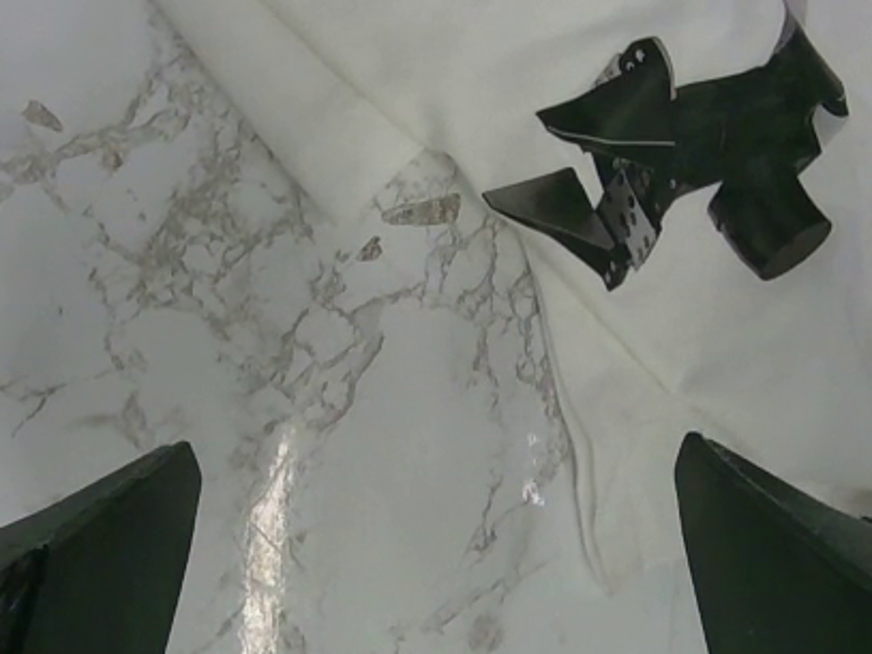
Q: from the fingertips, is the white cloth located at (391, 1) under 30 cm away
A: Yes
